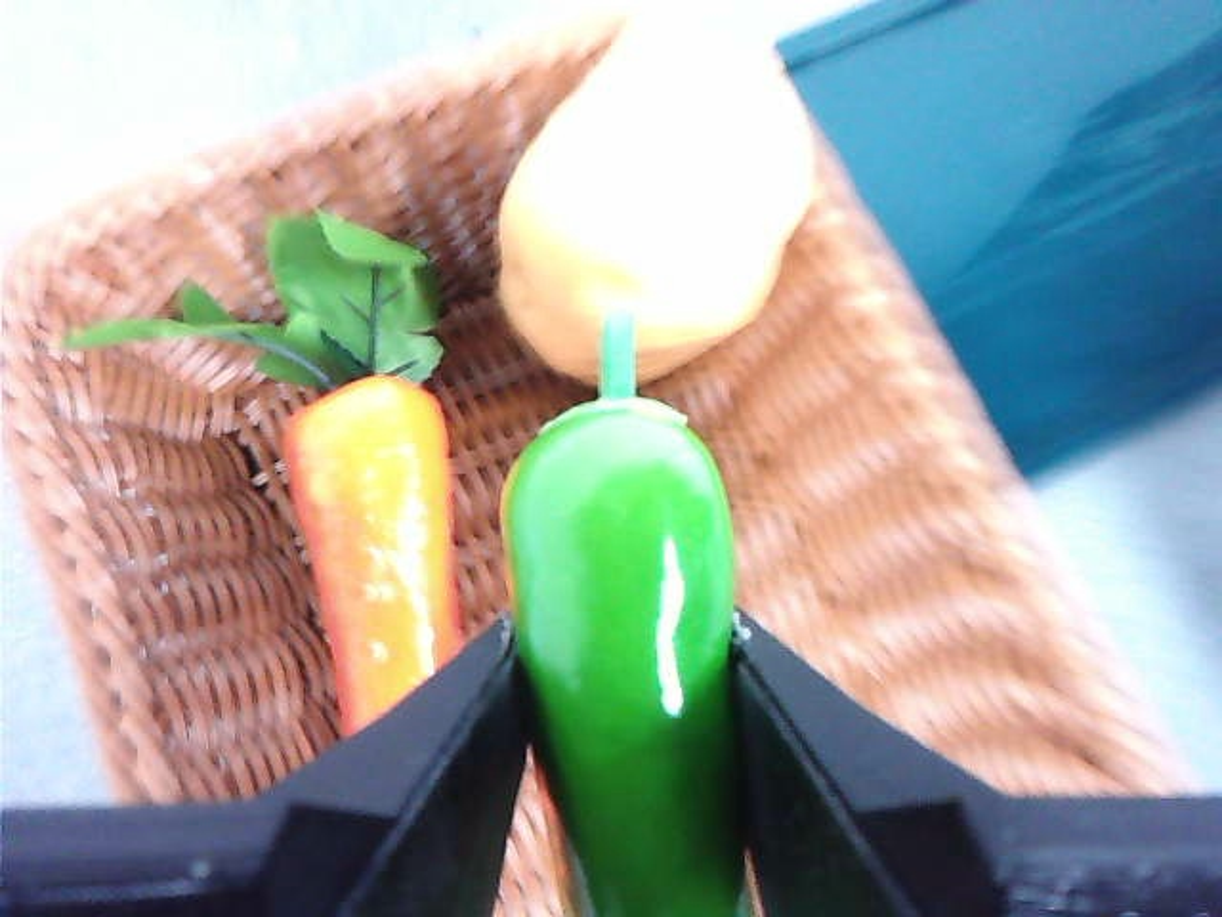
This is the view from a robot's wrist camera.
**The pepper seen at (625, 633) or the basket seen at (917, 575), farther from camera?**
the basket

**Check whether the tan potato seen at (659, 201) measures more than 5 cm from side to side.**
yes

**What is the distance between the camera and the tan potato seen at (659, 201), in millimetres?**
191 mm

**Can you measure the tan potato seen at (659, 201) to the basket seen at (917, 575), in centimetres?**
10.9 cm

